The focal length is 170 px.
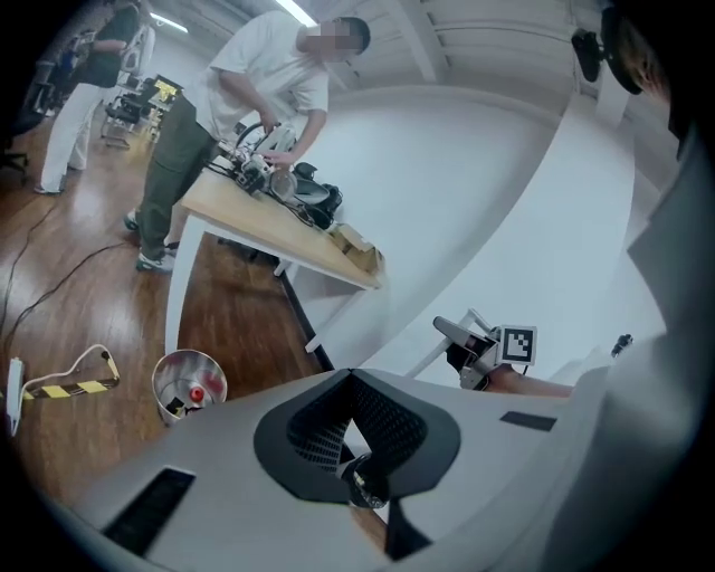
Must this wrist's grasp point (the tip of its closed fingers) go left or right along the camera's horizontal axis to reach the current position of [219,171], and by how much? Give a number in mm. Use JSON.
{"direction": "left", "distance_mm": 597}

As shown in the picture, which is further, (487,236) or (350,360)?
(350,360)

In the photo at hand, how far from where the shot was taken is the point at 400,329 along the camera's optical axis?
94.9 centimetres

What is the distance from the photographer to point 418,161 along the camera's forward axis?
110.7 centimetres

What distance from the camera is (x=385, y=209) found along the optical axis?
46.36 inches

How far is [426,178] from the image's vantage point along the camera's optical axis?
1043mm

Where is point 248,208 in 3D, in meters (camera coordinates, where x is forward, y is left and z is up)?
(0.497, 0.360, 0.248)

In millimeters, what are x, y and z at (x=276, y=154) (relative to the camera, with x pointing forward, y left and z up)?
(661, 373, 610)

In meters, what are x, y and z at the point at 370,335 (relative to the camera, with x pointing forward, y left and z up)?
(1.043, -0.105, -0.351)

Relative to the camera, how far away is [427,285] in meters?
0.913

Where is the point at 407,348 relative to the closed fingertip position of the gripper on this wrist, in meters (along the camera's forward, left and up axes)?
(0.565, -0.220, -0.234)

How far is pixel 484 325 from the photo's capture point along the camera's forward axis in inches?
11.28

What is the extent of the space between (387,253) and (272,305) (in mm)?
1019

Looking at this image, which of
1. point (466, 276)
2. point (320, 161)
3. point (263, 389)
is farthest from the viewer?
point (320, 161)

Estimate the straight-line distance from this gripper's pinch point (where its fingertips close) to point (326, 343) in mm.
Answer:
1196

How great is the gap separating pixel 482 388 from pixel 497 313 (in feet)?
1.411

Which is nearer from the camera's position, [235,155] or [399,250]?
[235,155]

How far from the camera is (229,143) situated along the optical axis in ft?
4.444

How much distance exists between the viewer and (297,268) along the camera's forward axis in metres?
1.611

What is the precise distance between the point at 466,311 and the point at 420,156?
48.02 inches

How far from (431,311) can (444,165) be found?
105.2cm

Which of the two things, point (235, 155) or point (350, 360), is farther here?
point (350, 360)

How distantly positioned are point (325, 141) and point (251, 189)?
2.122 m

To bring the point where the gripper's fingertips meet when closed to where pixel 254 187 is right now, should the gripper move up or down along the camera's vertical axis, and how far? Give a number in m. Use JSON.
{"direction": "up", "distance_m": 0.446}

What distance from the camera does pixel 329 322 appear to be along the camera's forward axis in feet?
3.889

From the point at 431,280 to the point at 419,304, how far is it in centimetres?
15.0

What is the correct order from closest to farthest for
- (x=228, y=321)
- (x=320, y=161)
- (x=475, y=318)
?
(x=475, y=318) < (x=228, y=321) < (x=320, y=161)
